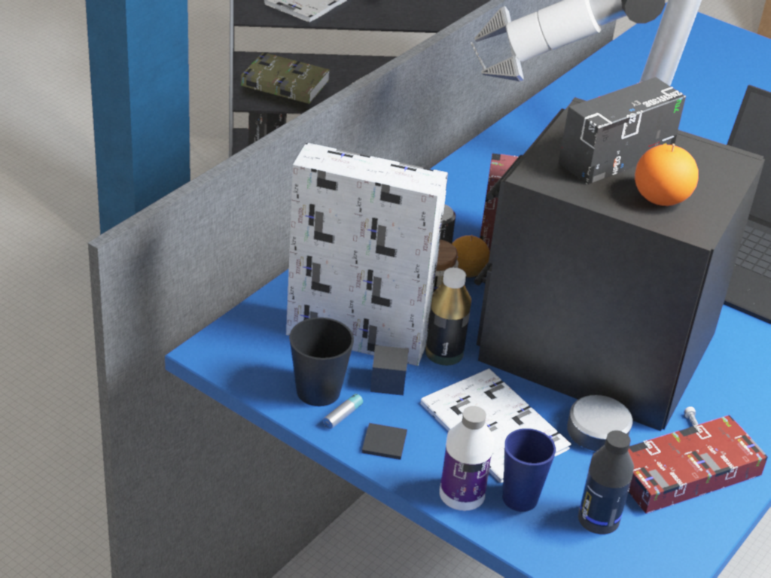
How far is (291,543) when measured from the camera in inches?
114.99

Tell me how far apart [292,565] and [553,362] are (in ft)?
3.754

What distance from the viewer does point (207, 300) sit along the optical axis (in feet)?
7.432

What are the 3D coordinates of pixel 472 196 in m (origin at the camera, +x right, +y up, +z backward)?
(0.146, 0.155, -2.385)

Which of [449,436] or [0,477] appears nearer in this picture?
[449,436]

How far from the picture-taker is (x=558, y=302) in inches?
76.10

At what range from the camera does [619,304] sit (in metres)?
1.886

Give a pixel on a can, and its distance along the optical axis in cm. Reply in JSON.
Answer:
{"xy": [596, 421], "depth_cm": 192.9}

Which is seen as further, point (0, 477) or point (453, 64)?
point (0, 477)

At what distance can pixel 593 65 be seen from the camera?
9.066ft

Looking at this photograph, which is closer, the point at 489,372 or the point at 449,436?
the point at 449,436

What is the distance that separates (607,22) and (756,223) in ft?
1.541

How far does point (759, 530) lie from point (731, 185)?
144.1 cm

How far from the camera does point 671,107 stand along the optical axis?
1.889 m

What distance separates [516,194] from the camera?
1.867m

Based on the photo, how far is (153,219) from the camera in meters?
2.055

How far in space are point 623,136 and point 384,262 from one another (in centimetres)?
36.2

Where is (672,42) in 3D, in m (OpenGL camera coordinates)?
(0.448, 0.385, -2.219)
